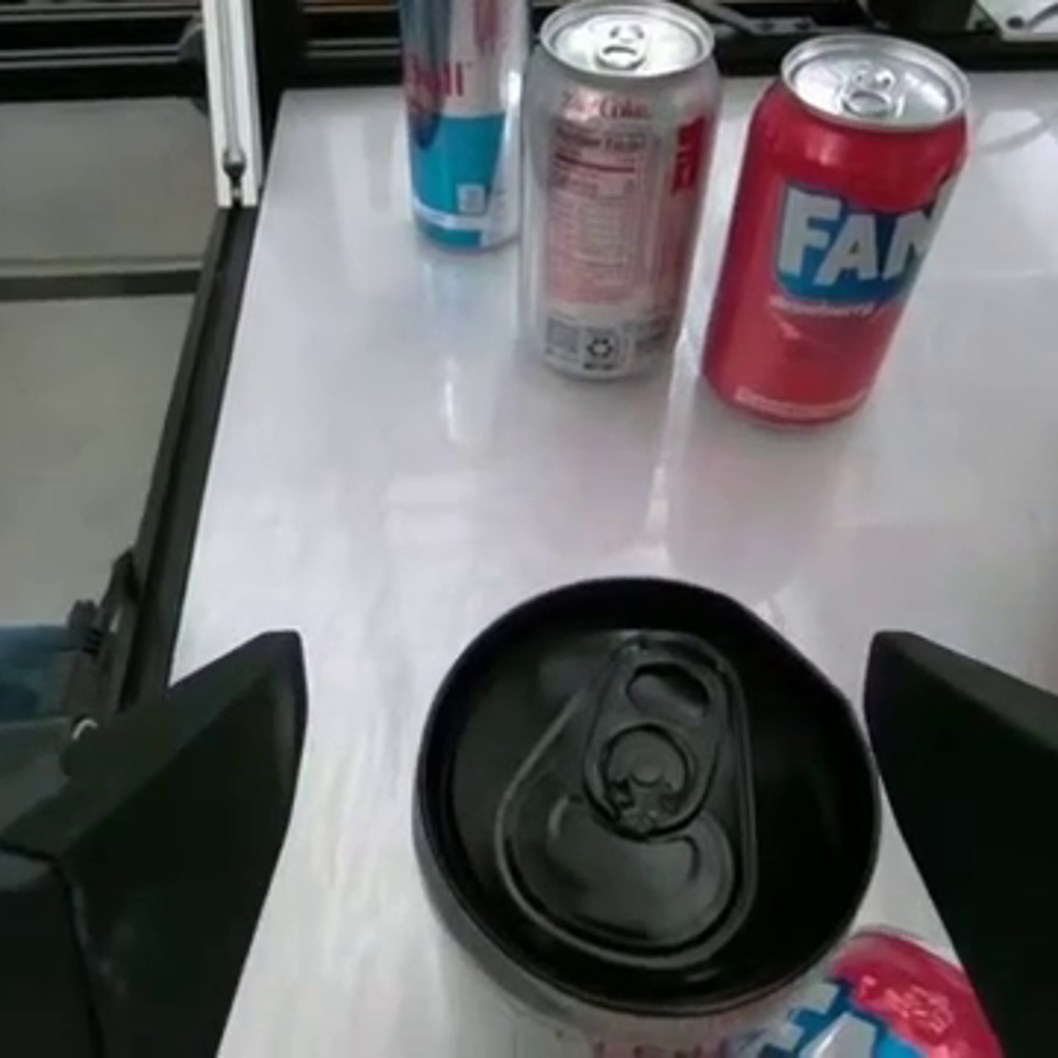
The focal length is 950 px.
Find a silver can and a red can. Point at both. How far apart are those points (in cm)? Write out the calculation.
Silver can: pixel (618, 77), depth ≈ 28.6 cm
Red can: pixel (853, 157), depth ≈ 27.2 cm
Gap in the image plane ≈ 7.2 cm
Depth gap = 28.6 − 27.2 = 1.4 cm
Total distance = √(gap in the image plane² + depth gap²) = √(7.2² + 1.4²) = 7.3 cm
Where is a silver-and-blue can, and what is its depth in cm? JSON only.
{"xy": [442, 54], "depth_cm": 36.0}
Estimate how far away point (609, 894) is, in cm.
10.8
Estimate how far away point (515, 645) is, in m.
0.127
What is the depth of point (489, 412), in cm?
36.8
